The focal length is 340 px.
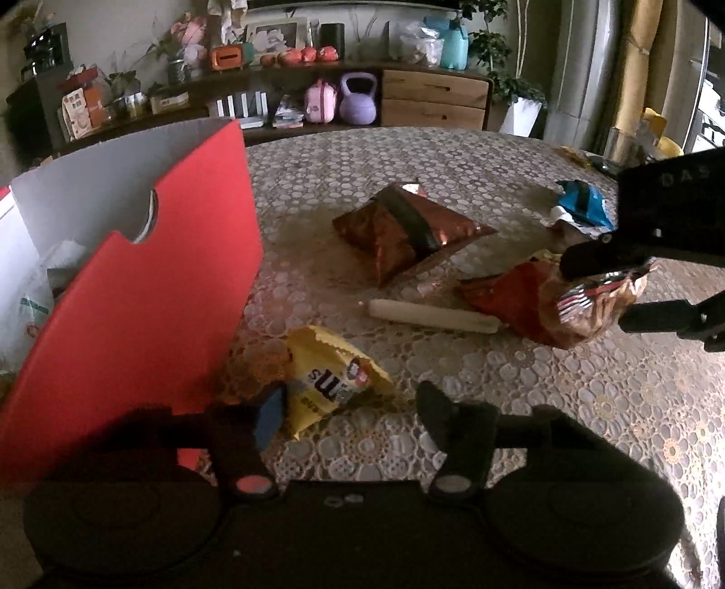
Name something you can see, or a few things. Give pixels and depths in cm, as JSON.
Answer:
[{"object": "cream sausage stick", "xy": [434, 315], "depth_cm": 19.9}, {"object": "low sideboard", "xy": [430, 97], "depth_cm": 130.6}, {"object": "red cardboard box", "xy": [150, 290], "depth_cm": 11.0}, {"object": "brown foil bag", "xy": [408, 227], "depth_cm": 20.9}]

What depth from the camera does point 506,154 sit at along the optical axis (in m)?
0.421

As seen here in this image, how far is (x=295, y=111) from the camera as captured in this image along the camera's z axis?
141.3cm

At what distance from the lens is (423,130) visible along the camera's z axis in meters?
0.472

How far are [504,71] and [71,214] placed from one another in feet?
6.006

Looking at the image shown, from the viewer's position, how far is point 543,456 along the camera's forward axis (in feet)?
0.208

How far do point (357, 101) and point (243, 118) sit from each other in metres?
0.617

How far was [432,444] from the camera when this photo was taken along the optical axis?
152mm

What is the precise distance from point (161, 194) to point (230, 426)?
0.091 m

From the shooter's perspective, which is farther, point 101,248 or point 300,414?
point 300,414

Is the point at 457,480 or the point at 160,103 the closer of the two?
the point at 457,480

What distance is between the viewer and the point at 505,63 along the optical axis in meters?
1.241

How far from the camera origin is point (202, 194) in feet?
0.474

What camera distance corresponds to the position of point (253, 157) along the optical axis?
39.2cm

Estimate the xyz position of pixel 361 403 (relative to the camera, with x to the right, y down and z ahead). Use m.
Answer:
(0.003, 0.048, 0.169)

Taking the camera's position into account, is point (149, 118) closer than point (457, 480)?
No

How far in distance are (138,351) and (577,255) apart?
0.191 m

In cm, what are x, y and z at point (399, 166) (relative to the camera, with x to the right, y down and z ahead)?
(5.1, -16.6, 36.7)
